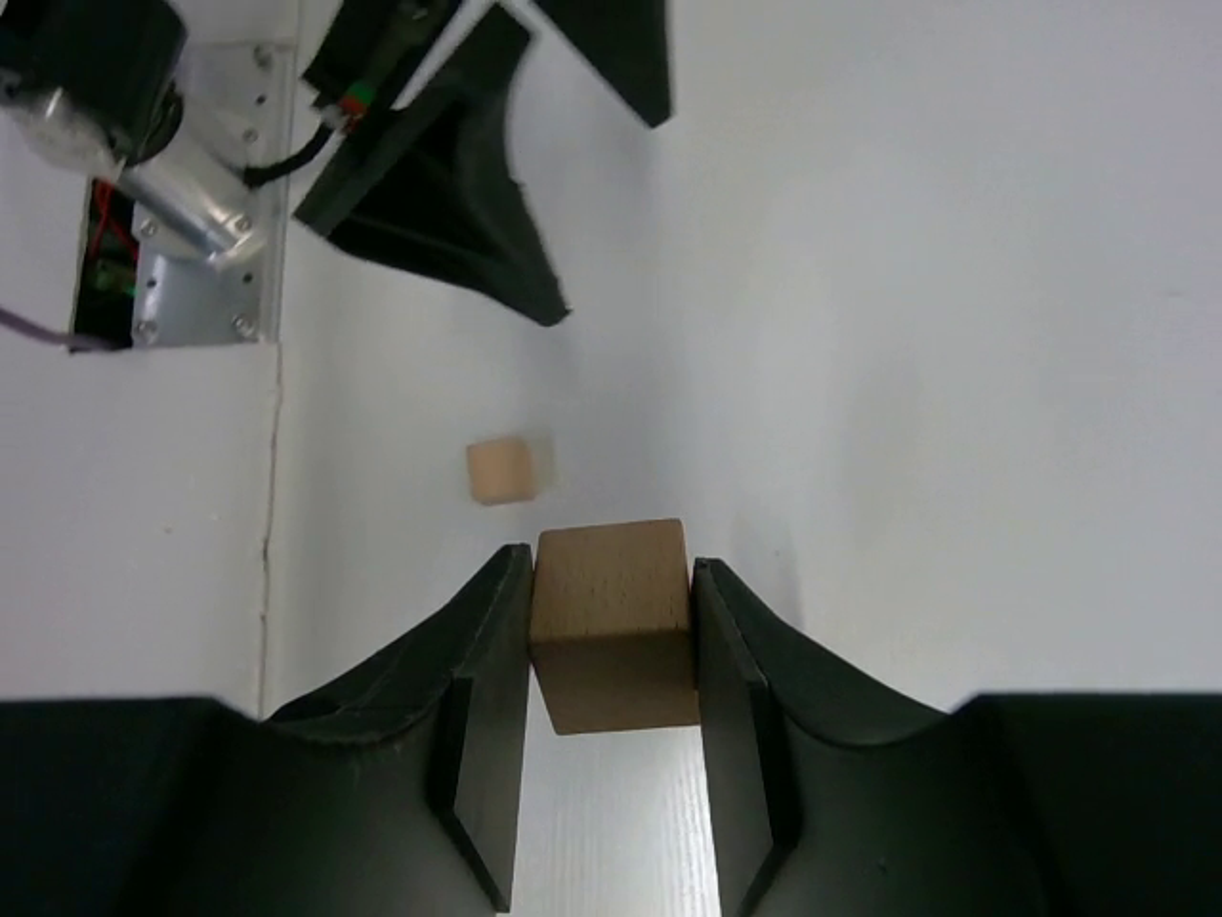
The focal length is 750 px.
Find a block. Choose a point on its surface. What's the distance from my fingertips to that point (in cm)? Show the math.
Where the fingertips would meet: pixel (610, 577), depth ~ 14.9 cm
Block: pixel (613, 654), depth ~ 13.5 cm
Ahead = object depth - fingertip depth = 13.5 - 14.9 = -1.4 cm
Right of the fingertips ~ 0.1 cm
Down from the fingertips ~ 1.2 cm
Distance = sqrt(ahead**2 + right**2 + down**2) = sqrt((-1.4)**2 + 0.1**2 + 1.2**2) = 1.8 cm
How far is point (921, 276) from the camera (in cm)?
43.0
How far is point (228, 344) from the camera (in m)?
0.440
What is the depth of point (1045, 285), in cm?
42.6
